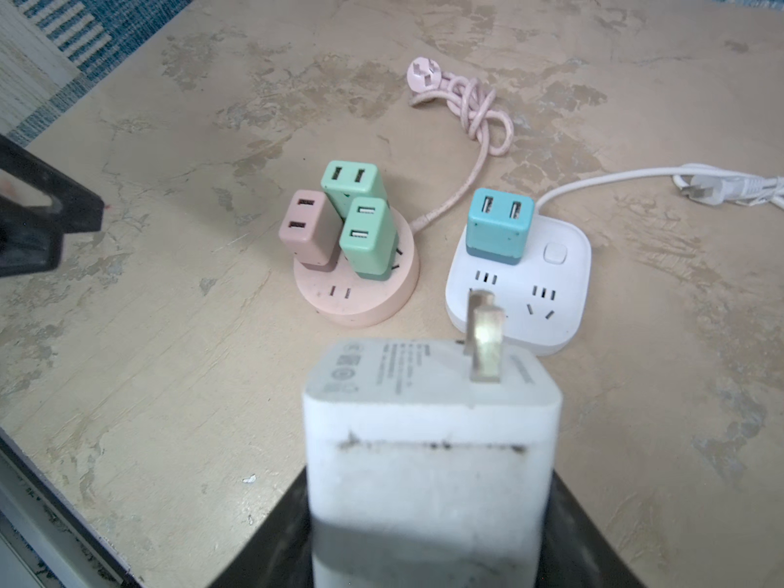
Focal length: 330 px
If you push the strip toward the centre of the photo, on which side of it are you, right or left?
right
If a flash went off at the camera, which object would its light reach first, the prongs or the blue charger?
the prongs
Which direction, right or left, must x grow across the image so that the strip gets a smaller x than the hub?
left
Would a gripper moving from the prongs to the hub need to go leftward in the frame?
yes
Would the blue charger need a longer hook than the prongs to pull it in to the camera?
yes
